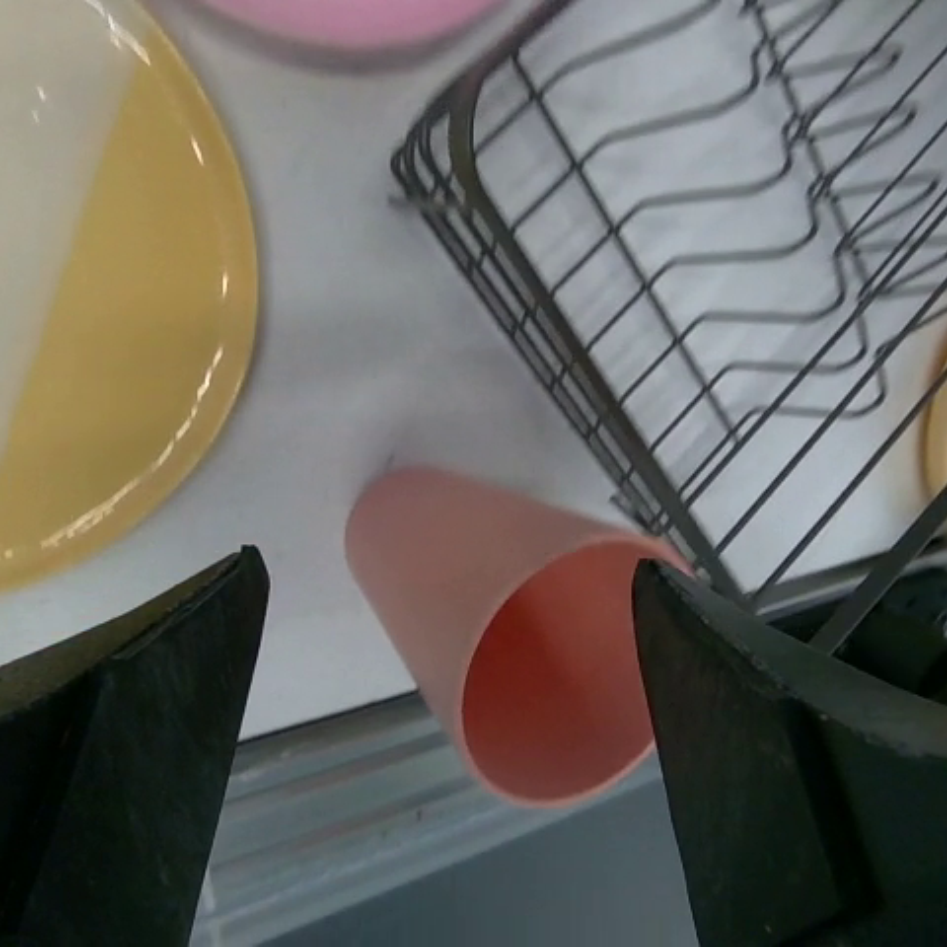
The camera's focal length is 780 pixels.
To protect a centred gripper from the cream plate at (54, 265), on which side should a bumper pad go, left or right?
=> Left
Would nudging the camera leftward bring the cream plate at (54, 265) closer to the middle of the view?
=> Yes
